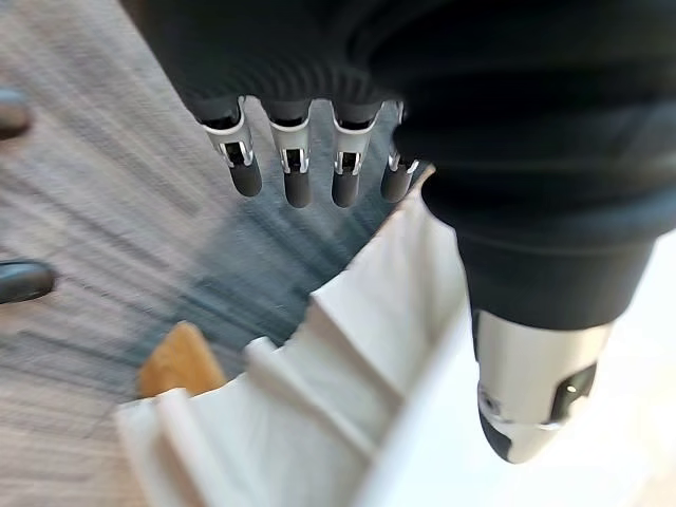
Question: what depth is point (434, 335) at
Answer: 42.3 centimeters

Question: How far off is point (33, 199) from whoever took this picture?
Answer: 48.6 centimeters

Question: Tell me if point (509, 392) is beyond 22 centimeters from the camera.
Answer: no

